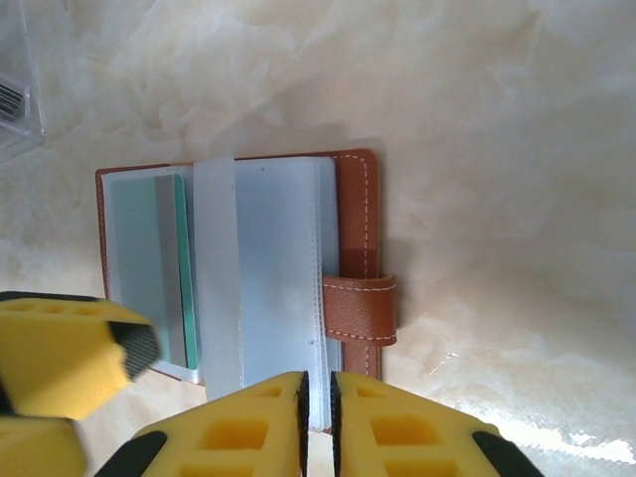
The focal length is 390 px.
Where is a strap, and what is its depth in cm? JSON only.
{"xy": [360, 311], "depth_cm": 12.0}
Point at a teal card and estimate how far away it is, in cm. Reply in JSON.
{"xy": [181, 269], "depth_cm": 16.3}
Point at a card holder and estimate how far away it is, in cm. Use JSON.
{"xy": [353, 229], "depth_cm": 12.8}
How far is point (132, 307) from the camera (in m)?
0.188
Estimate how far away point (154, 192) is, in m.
0.169
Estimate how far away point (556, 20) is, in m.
0.100
